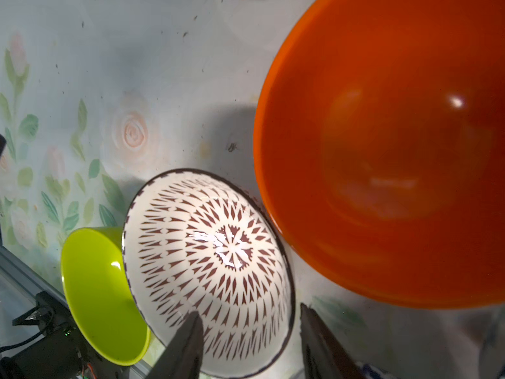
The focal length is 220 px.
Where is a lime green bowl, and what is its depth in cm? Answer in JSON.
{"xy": [113, 326], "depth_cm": 21.0}
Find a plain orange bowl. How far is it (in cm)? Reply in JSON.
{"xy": [403, 126], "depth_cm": 10.7}
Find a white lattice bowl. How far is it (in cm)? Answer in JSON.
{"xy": [205, 262], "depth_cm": 17.1}
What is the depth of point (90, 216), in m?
0.258
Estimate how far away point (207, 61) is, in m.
0.163
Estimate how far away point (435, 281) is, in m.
0.083
